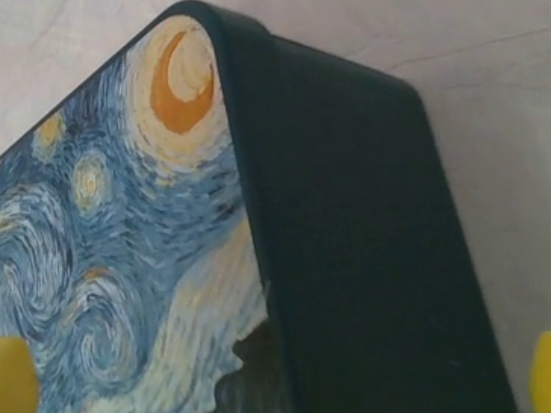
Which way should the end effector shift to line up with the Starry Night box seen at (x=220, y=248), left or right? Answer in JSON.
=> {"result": "left"}
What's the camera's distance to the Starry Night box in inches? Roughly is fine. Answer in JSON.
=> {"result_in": 4}
